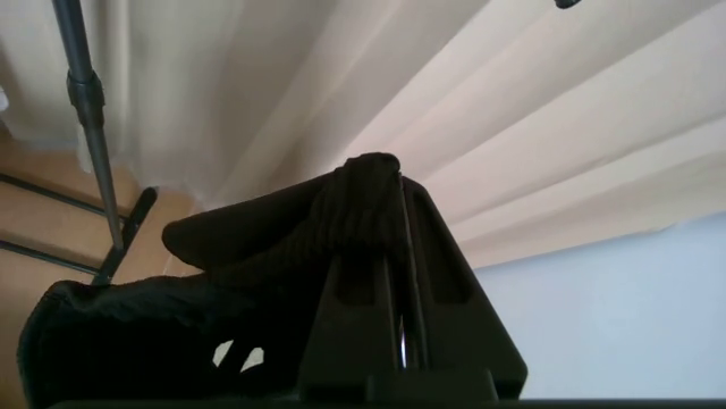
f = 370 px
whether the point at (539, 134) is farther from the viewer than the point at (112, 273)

no

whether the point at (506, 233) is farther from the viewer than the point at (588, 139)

yes

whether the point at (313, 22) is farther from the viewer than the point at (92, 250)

no

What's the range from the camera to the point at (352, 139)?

~693 millimetres

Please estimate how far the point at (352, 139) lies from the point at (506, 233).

~510 millimetres

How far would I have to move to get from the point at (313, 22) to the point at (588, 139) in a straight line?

~456 millimetres

